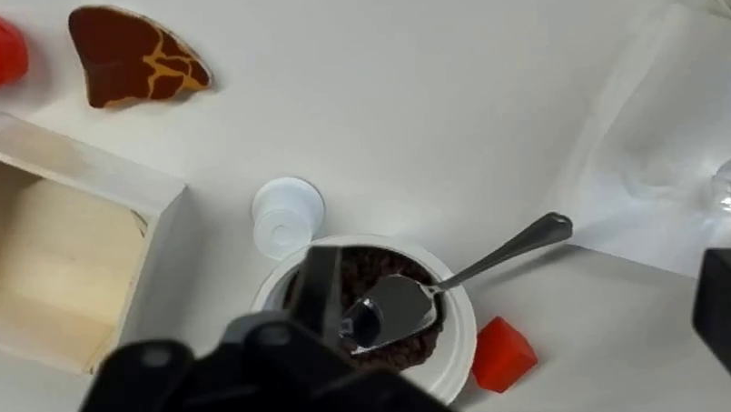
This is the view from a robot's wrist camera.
If the box at 53,236 were pushed directly toward the centre of the photo, which way would it move in the image, right or left? right
If you resized a life-size image of the box at 53,236 to match the actual dimensions of the brown slice at 142,64, would you be enlarging it? no
If you could just squeeze the brown slice at 142,64 through an opening, would the box at 53,236 make it through that same opening? no
